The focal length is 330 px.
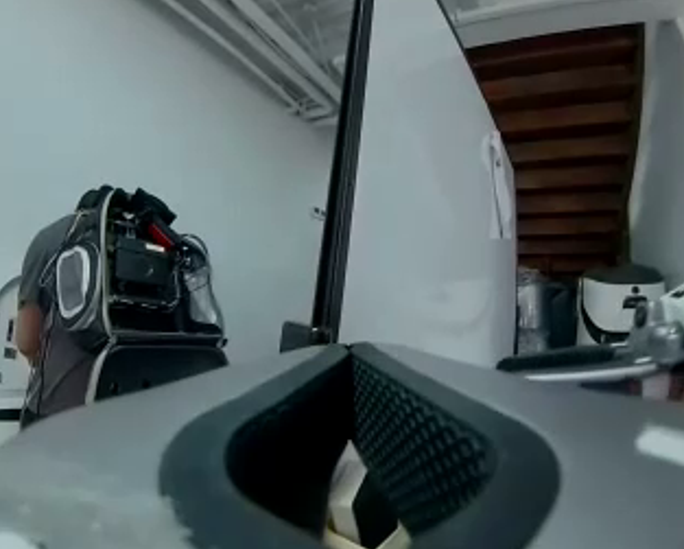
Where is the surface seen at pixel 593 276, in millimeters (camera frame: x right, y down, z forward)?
(1553, 98, 1824)

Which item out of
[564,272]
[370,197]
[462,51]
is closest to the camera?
[370,197]

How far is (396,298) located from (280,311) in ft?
6.90

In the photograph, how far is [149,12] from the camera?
1.24 metres

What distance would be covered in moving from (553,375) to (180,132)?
1.89 meters

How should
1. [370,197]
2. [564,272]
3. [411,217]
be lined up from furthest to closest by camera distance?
[564,272] → [411,217] → [370,197]

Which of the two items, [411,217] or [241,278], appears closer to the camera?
[411,217]

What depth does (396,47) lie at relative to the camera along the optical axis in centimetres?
31.5

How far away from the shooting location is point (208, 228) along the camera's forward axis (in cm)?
180.6

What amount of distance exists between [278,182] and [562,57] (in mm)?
2065

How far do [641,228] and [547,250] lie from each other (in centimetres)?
85.0

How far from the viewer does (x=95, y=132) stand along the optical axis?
3.887 feet

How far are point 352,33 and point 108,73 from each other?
1.60 m

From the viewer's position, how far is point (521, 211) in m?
2.49

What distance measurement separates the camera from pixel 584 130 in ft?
6.04

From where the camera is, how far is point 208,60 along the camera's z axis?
1.63 metres

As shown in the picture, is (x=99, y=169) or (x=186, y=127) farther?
(x=186, y=127)

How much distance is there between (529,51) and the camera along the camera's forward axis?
1.50m

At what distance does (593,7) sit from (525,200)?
1588mm

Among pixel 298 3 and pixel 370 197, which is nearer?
pixel 370 197

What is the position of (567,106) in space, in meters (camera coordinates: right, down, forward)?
(1.544, -1.033, 1.766)

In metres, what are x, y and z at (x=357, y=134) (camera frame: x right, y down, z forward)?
(0.014, -0.117, 0.261)

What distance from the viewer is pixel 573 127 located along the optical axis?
1.83 m
